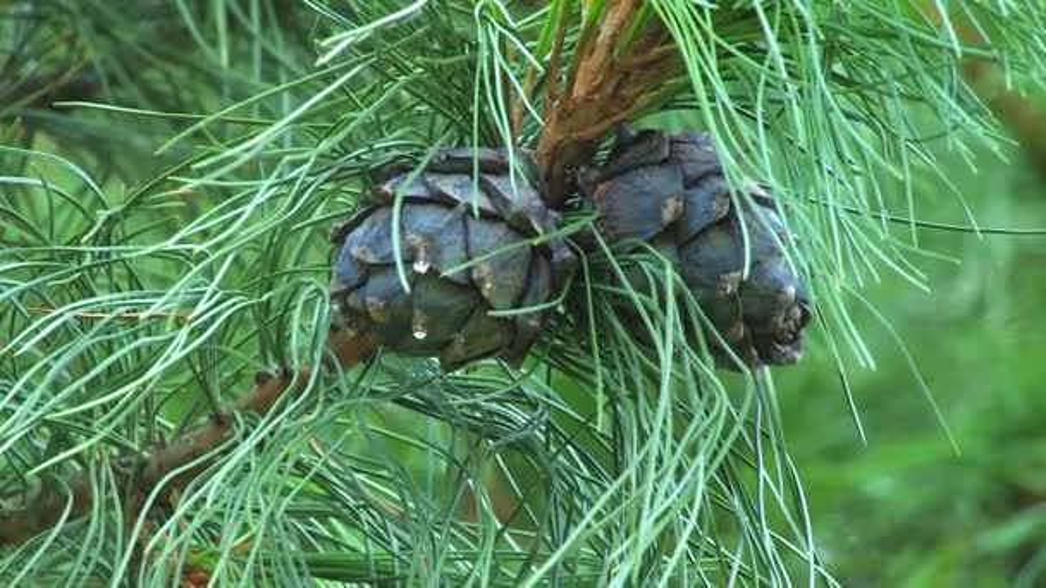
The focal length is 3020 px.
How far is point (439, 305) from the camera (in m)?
0.807
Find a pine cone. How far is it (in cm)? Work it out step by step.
Pixel: (451, 262)
Edges: (341, 306), (558, 217)
Span in pixels = √((558 - 341)² + (306 - 217)²) = 235 px
Actual span ≈ 6.3 cm
Distance = focal length · actual span / span in pixels = 3020 · 6.3 / 235 = 81.0 cm
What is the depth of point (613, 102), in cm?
84.0
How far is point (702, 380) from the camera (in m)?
0.829
